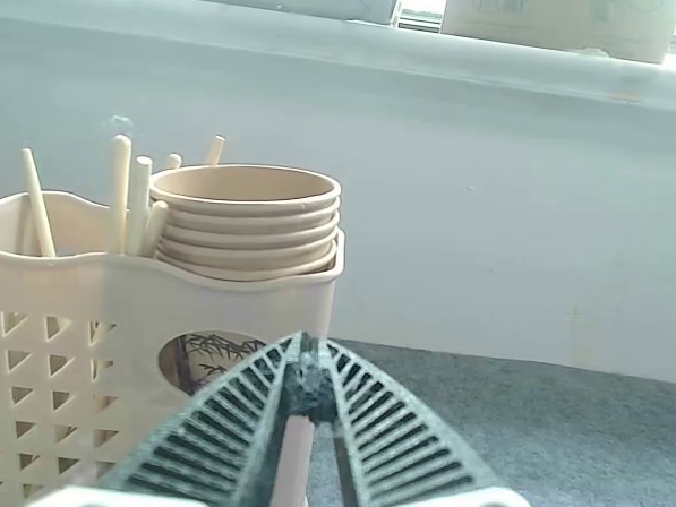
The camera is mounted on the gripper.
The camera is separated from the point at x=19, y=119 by 0.45 m.
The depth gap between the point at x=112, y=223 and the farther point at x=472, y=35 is 0.25 m.
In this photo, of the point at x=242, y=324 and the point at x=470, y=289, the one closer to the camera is the point at x=242, y=324.
